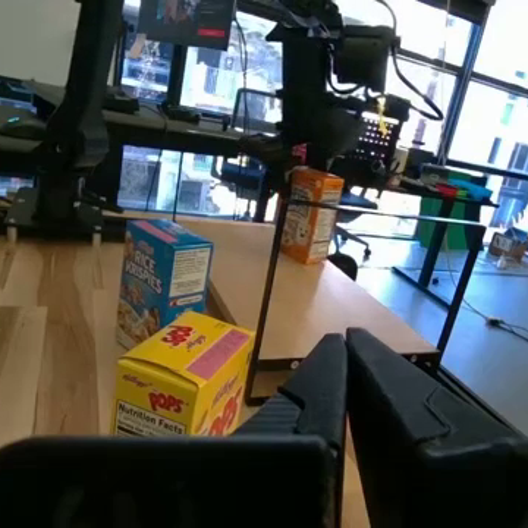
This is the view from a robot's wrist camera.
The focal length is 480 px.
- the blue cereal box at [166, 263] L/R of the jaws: Left.
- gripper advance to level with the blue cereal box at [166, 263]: 10.8 in.
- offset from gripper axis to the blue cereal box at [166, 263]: 4.9 in left, 3.2 in down.
